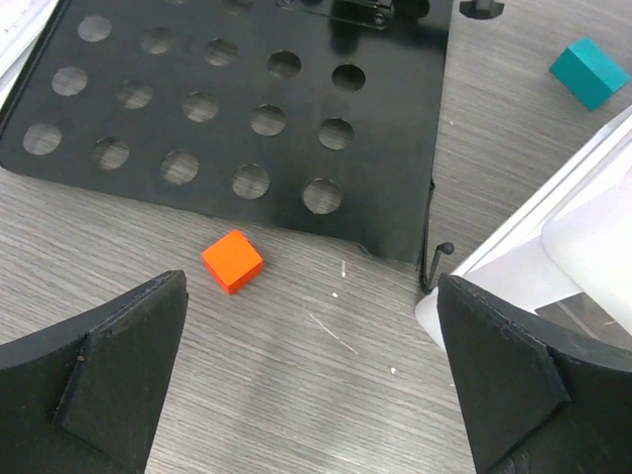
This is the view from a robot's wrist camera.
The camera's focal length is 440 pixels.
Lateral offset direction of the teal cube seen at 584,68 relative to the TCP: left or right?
right
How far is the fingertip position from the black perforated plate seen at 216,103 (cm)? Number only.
19.5
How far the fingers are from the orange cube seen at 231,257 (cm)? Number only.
10.1
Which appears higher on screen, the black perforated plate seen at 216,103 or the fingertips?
the black perforated plate seen at 216,103
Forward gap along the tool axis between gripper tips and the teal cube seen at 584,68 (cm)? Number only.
22.9
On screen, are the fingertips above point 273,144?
no
